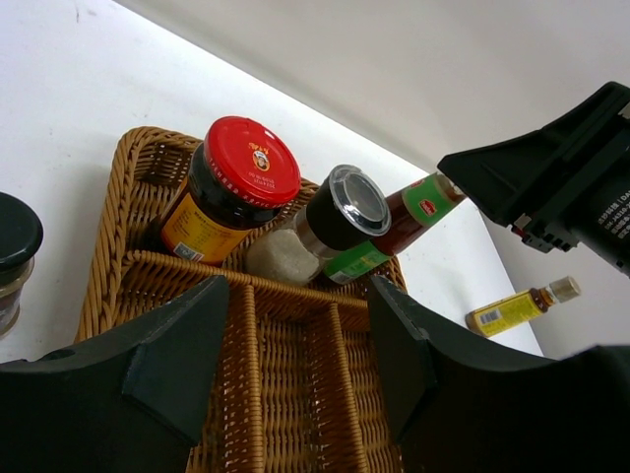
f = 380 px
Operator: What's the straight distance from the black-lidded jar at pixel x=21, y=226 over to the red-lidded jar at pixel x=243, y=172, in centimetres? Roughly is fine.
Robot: 11
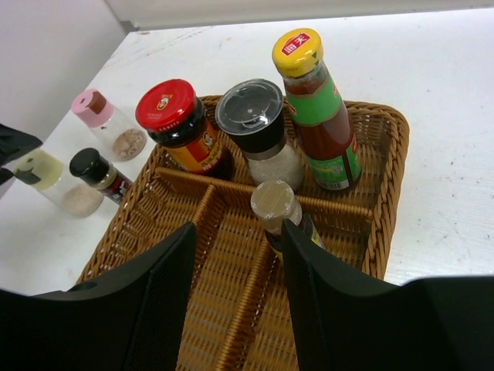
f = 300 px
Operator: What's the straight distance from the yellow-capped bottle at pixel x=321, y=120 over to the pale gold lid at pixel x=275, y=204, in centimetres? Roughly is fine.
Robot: 9
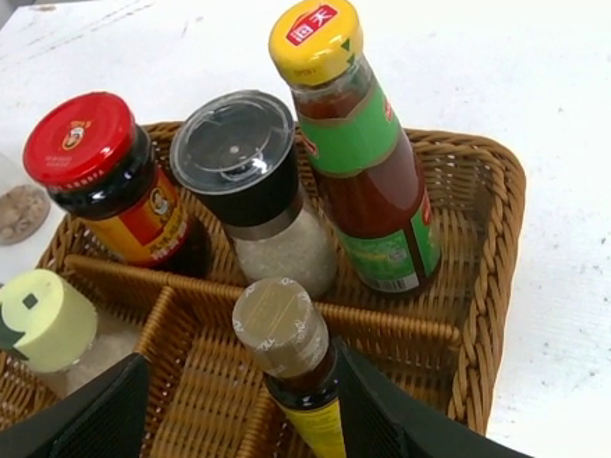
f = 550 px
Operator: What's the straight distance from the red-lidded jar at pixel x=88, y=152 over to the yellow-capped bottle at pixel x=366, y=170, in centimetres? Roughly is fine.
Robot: 15
